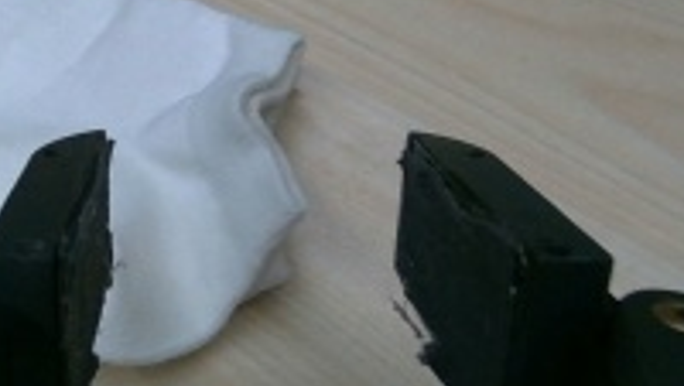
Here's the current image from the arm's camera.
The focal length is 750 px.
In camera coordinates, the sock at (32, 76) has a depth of 0.183 metres.
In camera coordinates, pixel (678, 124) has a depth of 0.190 metres.
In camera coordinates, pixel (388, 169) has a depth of 0.182 metres.
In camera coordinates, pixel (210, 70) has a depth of 0.178 metres.
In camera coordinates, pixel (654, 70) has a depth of 0.199 metres.
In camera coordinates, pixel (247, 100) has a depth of 0.168 metres.
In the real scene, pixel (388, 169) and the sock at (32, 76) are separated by 0.094 metres, point to point.
